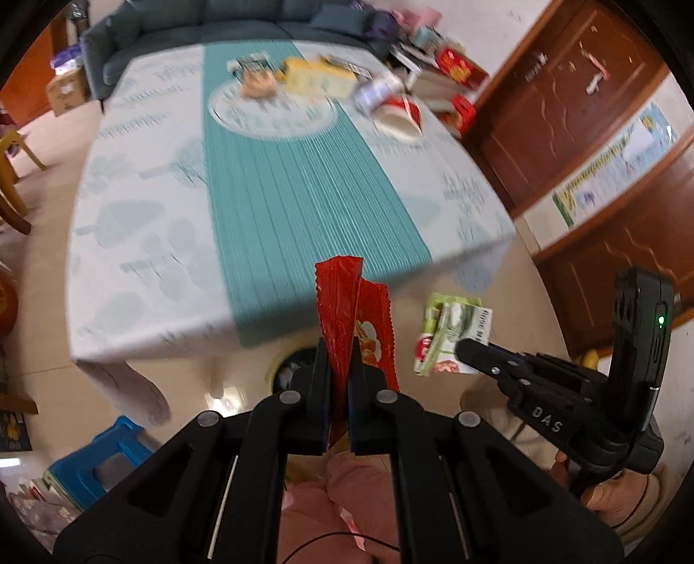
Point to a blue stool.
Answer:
(100, 464)

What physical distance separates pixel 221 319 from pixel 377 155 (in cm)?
30.3

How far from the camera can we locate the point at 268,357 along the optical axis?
2.737ft

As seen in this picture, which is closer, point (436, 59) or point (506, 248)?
point (506, 248)

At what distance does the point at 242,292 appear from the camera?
224 mm

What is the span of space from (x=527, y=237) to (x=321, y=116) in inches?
72.97

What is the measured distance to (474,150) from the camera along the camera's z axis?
1.933 metres

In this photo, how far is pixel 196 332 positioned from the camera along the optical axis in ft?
0.662

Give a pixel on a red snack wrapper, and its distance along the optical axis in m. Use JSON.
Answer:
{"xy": [340, 303], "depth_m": 0.109}

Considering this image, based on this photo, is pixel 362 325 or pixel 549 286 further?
pixel 549 286

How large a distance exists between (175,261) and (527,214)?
2.054 metres

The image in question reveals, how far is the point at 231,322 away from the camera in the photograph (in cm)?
21.5

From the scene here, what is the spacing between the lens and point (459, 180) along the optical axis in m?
0.409

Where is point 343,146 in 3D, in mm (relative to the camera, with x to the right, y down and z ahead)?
(5, -179, 346)

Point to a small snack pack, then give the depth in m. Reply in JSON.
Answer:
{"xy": [257, 82], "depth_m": 0.319}

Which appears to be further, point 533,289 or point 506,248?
point 533,289

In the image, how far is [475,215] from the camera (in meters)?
0.380

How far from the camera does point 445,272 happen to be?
38.5cm

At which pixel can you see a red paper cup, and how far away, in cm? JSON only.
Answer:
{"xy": [401, 117], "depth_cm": 36.5}

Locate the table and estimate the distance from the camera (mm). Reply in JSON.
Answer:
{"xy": [268, 195], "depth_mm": 274}

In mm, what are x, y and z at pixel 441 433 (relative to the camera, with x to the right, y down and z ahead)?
(29, 46, 63)

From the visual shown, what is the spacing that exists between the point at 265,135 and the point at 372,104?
184mm

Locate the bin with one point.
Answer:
[290, 368]
